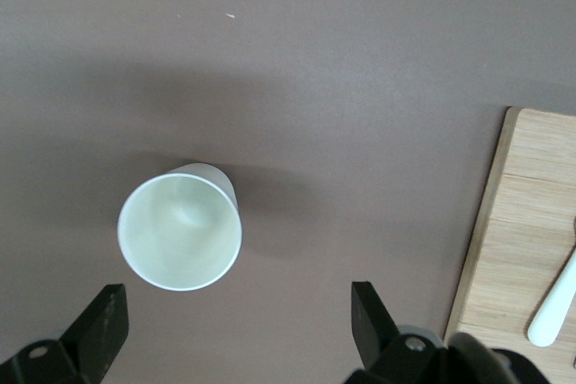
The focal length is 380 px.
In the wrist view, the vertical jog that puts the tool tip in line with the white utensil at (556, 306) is 84 millimeters down.
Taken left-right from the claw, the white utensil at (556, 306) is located 250 millimeters to the right.
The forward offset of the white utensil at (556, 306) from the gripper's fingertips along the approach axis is 131 millimeters.
